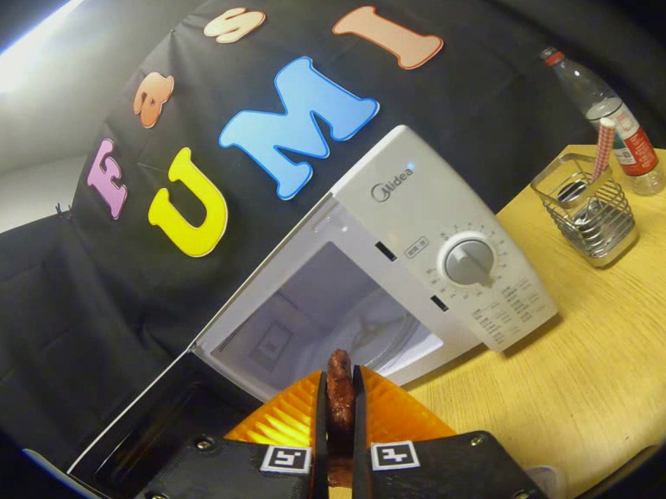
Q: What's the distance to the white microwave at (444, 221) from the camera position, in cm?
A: 18
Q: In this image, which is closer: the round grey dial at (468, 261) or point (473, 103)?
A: round grey dial at (468, 261)
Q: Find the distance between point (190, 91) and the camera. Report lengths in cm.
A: 67
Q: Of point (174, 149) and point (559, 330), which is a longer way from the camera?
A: point (174, 149)
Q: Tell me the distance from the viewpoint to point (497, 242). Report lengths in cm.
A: 18
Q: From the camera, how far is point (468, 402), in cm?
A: 21
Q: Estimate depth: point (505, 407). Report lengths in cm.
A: 17
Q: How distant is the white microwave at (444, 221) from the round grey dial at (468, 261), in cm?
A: 4
